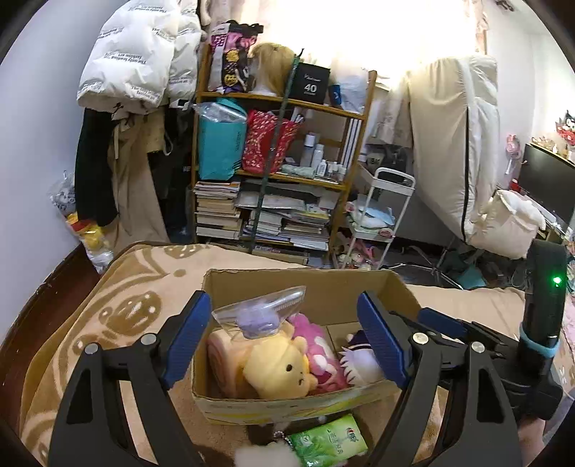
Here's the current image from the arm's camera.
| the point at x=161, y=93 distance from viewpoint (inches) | 19.2 |
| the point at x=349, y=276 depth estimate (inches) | 10.6 |
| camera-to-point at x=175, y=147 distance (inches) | 34.5 |
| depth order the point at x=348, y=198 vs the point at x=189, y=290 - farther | point at x=348, y=198 |
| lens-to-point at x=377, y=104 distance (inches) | 37.1 |
